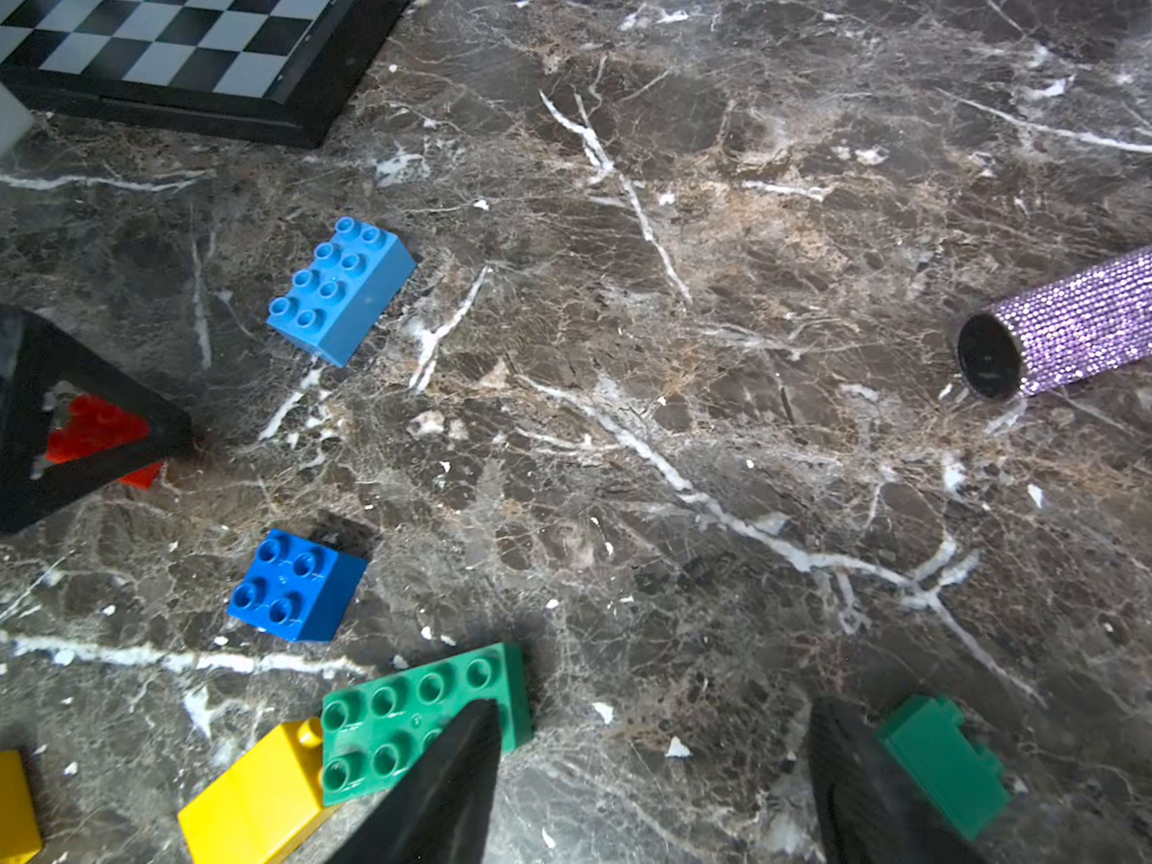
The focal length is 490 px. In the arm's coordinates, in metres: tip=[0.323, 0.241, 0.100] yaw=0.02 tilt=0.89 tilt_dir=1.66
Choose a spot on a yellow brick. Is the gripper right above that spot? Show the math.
Yellow brick: at (257, 811)
Where the gripper would land: (666, 703)
Gap right in the image ≈ -0.135 m
Gap up in the image ≈ -0.031 m
Image right, in the arm's axes = (cos(yaw), sin(yaw)) = (cos(0.02), sin(0.02)) = (1.000, 0.020)
Image up, in the arm's axes = (-sin(yaw), cos(yaw)) = (-0.020, 1.000)
Move = gap right × image right + gap up × image up = -0.135 × (1.000, 0.020) + (-0.031) × (-0.020, 1.000) = (-0.134, -0.034) m
Goal = tip + move = (0.323, 0.241) + (-0.134, -0.034) = (0.189, 0.207) m
Length of the move = √((-0.134)² + (-0.034)²) = 0.138 m
Lined up (within 0.02 m)? 0.138 ≥ 0.02, so no
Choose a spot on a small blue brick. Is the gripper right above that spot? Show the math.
Small blue brick: at (329, 310)
Where the gripper would land: (666, 703)
Gap right in the image ≈ -0.154 m
Gap up in the image ≈ 0.150 m
Image right, in the arm's axes = (cos(yaw), sin(yaw)) = (cos(0.02), sin(0.02)) = (1.000, 0.020)
Image up, in the arm's axes = (-sin(yaw), cos(yaw)) = (-0.020, 1.000)
Move = gap right × image right + gap up × image up = -0.154 × (1.000, 0.020) + 0.150 × (-0.020, 1.000) = (-0.157, 0.147) m
Goal = tip + move = (0.323, 0.241) + (-0.157, 0.147) = (0.166, 0.388) m
Length of the move = √((-0.157)² + 0.147²) = 0.215 m
Lined up (within 0.02 m)? 0.215 ≥ 0.02, so no
